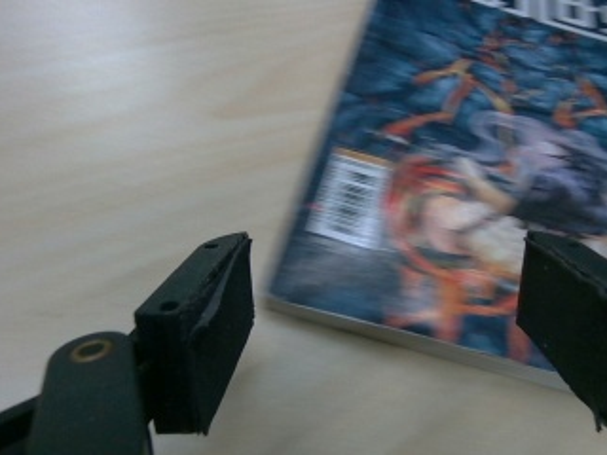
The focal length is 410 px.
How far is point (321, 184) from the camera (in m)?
0.152
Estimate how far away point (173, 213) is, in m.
0.140
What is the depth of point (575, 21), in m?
0.251
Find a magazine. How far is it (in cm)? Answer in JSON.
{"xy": [520, 122], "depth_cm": 19.0}
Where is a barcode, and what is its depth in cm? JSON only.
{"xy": [344, 218], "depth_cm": 14.6}
